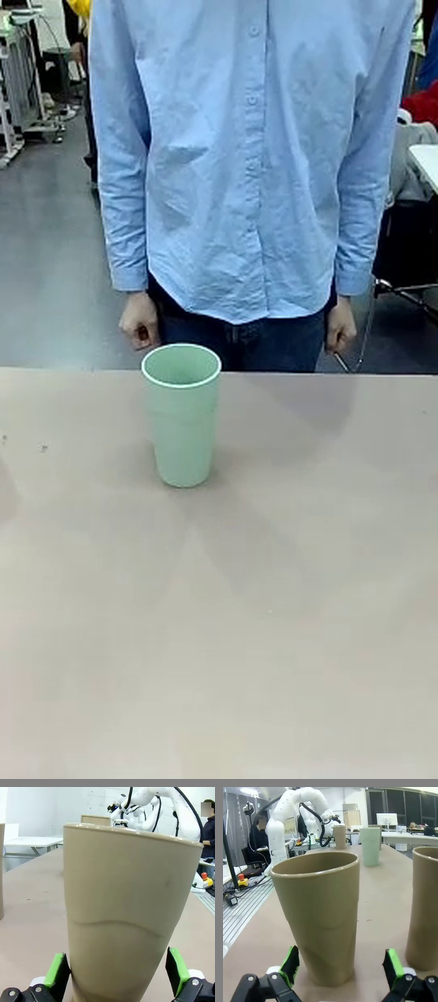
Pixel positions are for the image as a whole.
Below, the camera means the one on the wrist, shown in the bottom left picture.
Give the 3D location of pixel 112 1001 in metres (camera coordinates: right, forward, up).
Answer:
(0.005, 0.124, -0.082)

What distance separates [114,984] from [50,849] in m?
1.368

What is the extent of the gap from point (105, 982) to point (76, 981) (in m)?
0.031

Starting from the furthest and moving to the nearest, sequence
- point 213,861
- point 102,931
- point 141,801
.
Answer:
point 213,861, point 141,801, point 102,931

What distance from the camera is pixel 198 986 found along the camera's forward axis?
0.079 meters

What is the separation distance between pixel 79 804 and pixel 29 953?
141.14 inches

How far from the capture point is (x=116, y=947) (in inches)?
3.97

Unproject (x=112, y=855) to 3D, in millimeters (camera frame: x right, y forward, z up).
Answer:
(2, 80, 17)

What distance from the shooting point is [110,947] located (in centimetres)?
10.1

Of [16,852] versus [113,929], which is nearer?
[113,929]

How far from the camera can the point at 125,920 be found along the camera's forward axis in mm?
93

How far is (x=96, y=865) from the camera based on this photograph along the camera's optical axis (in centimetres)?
8.5

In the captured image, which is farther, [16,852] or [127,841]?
[16,852]

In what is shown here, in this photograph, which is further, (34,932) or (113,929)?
(34,932)

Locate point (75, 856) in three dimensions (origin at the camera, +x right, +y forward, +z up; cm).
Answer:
(-1.6, 9.0, 1.9)

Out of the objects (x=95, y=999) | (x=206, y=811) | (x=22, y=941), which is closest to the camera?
(x=95, y=999)

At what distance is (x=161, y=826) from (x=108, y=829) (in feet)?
11.733

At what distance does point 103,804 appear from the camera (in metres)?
3.300

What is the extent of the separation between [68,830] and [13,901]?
31.7 cm

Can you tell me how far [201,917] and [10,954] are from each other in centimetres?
38.3

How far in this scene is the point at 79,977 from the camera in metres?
0.126

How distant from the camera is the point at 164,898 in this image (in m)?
0.089

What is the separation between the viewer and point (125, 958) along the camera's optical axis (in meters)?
0.104
